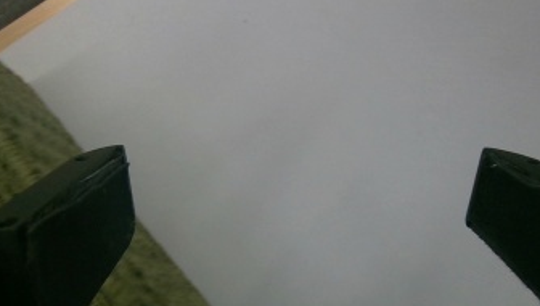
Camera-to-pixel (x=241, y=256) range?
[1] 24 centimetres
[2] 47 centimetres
[1]
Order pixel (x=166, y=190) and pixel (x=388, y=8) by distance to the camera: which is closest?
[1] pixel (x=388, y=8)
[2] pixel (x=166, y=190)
[2]
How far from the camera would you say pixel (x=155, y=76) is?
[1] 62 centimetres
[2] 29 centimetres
[2]
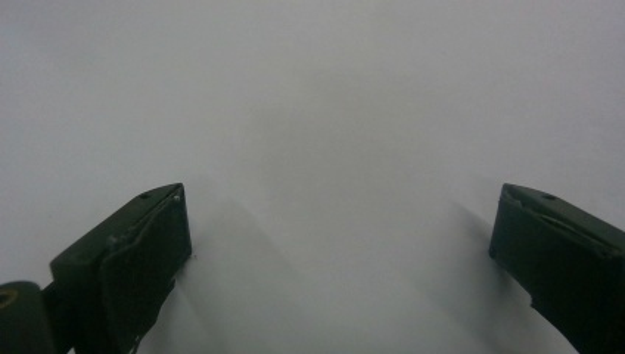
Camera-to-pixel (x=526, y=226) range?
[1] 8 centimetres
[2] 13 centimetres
[1]
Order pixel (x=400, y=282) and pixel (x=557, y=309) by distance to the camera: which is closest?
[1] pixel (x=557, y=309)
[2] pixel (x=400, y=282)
[1]
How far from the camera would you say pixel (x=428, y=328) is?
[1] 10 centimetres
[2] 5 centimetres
[1]
